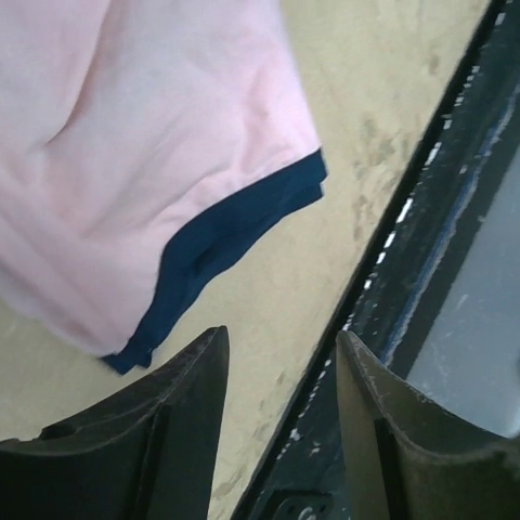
The straight-line distance between the gripper tips and the pink fabric at <115, 107> is 4.1in.
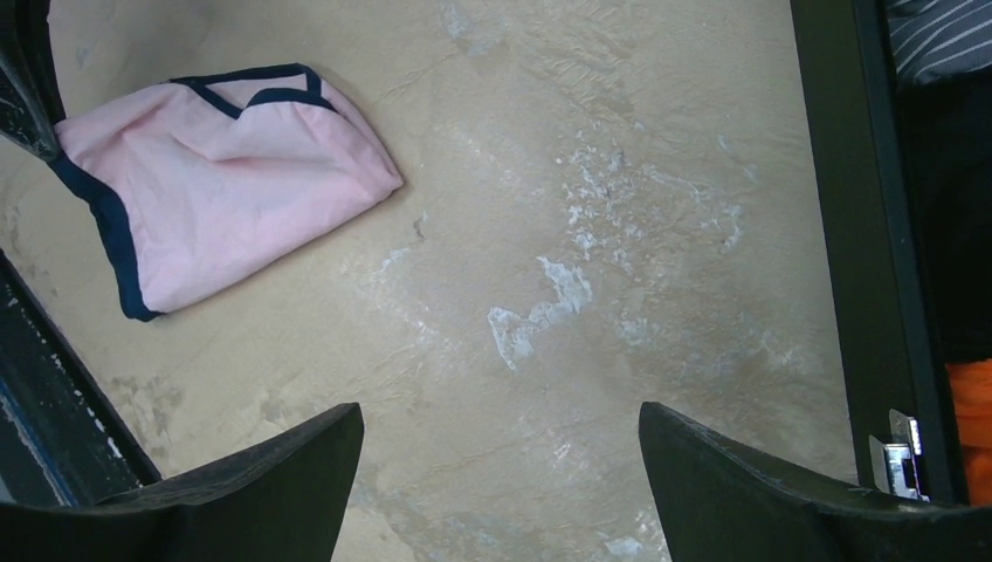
The straight-line distance between the gripper tips and the pink fabric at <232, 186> is 10.0in.
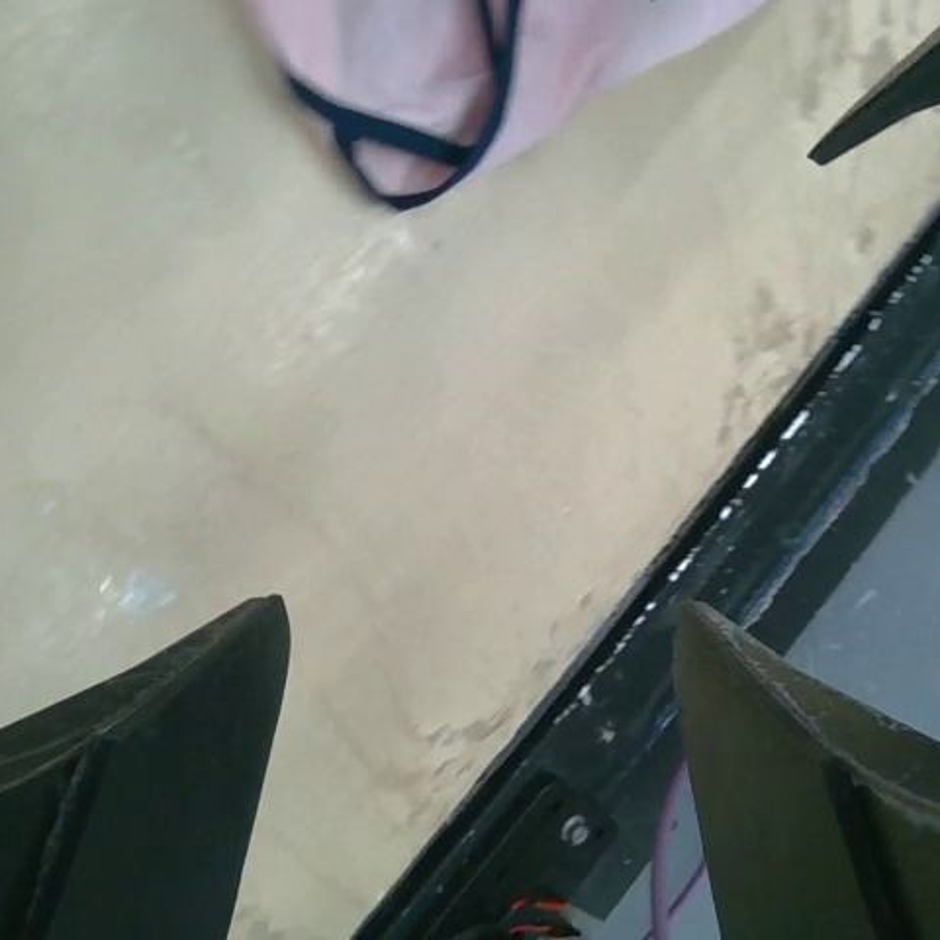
The straight-line distance between the gripper tips and the pink fabric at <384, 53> is 7.5in.
